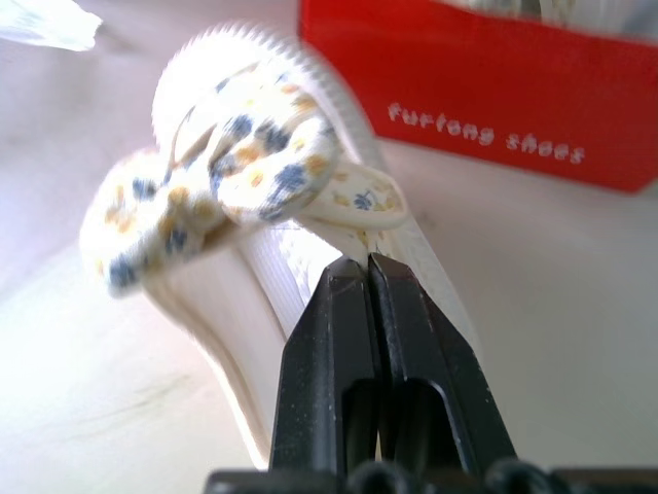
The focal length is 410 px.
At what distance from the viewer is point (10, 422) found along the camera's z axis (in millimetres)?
149

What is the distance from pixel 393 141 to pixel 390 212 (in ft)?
0.370

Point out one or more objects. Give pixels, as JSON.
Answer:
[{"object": "red shoebox wall", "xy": [494, 98]}]

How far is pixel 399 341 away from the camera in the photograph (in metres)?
0.065

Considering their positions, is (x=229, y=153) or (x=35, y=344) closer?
(x=229, y=153)

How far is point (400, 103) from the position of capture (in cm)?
19.4

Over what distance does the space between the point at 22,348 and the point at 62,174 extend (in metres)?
0.091

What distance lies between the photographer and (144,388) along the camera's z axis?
0.158m

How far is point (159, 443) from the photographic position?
15.0cm

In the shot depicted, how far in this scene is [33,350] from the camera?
0.162 meters

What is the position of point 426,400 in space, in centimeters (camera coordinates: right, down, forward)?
(1.5, 2.3, 6.0)

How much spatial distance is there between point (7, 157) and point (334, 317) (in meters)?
0.228

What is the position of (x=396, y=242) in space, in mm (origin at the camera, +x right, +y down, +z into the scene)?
(18, -2, 112)

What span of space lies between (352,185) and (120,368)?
125mm

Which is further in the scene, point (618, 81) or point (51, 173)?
point (51, 173)

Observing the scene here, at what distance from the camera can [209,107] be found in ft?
0.317

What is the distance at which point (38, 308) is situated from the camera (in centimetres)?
17.1

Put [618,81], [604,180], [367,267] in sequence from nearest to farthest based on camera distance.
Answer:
[367,267]
[618,81]
[604,180]
